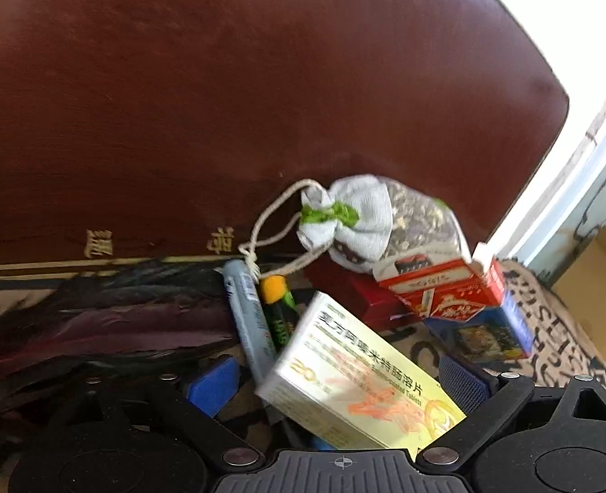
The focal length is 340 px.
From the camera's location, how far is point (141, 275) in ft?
0.529

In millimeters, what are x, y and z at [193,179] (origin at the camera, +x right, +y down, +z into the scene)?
(-57, -35, 169)

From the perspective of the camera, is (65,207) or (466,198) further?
(466,198)

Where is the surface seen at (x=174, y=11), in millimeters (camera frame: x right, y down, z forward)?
(-56, -98, 110)

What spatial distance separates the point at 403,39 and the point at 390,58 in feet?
0.048

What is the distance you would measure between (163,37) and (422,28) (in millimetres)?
136

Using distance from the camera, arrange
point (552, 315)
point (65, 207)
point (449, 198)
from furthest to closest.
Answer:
1. point (552, 315)
2. point (449, 198)
3. point (65, 207)

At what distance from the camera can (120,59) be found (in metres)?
0.113

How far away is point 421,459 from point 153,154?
0.160 metres

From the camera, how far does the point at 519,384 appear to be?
8.0cm

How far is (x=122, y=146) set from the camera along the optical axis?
0.139 metres

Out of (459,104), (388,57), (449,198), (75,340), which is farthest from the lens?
(449,198)

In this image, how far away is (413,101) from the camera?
0.626ft

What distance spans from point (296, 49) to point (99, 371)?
0.554 ft

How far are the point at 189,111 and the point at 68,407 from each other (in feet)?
0.425

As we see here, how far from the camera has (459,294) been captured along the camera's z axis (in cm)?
17.1

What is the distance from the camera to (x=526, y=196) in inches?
16.94

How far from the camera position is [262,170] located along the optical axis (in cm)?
18.4

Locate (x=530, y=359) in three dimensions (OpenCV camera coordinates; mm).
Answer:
(217, 106, 261)

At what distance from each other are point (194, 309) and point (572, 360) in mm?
400

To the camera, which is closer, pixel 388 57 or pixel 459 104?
pixel 388 57

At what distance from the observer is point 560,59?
0.253 m

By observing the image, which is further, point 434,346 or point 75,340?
point 434,346
